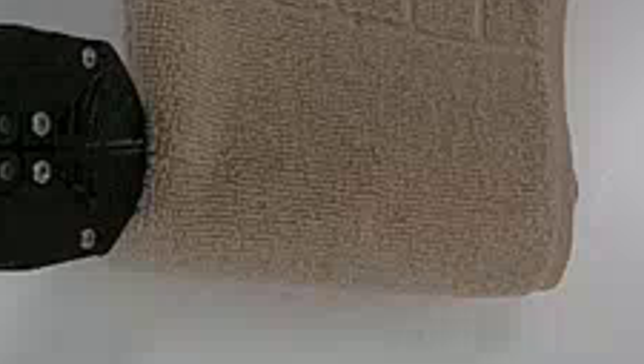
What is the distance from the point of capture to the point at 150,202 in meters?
0.205

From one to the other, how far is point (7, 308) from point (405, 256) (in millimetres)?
140

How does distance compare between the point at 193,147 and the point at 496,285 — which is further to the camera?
the point at 496,285

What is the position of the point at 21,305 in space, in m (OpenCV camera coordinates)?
(-0.104, 0.042, 0.225)

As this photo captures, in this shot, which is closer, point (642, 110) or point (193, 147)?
point (193, 147)

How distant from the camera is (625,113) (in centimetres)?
29.2

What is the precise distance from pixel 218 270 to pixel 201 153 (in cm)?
4.1

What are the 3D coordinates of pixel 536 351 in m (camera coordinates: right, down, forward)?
(0.096, 0.075, 0.277)

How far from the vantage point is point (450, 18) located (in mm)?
233

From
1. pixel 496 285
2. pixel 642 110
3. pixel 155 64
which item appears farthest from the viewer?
pixel 642 110

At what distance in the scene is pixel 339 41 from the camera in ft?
0.740

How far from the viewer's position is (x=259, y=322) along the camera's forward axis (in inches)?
9.68

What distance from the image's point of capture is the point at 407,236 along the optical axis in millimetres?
227

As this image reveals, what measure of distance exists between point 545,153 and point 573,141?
0.190ft

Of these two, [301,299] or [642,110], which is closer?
[301,299]

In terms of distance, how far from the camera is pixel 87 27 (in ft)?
0.753

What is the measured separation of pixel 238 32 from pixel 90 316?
114 millimetres

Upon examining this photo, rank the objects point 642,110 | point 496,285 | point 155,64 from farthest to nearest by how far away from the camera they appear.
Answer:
point 642,110 → point 496,285 → point 155,64

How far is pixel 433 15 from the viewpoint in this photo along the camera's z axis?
232mm

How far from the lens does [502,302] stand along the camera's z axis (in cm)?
27.3

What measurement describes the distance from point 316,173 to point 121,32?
9.0 centimetres

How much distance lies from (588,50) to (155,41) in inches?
7.88

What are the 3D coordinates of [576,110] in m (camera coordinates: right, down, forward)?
(0.120, -0.034, 0.284)
